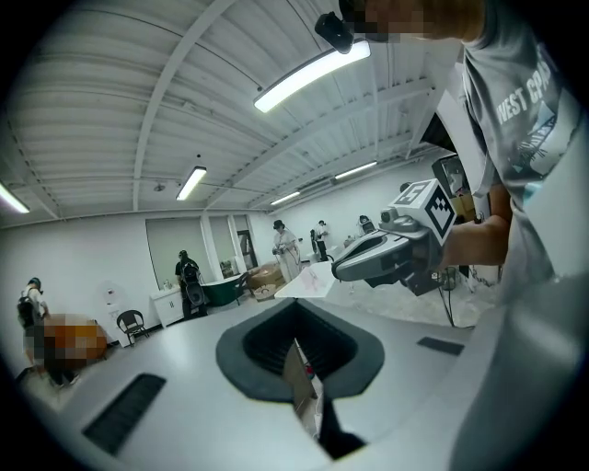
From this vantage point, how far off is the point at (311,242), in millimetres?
5047 millimetres.
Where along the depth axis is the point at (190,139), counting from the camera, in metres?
1.370 metres.
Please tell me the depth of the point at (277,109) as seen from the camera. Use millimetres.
1385 millimetres.
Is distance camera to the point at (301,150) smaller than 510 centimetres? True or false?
True.
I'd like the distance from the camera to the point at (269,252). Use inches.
206.3 inches.
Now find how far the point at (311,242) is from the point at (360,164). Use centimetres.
302.9 centimetres.
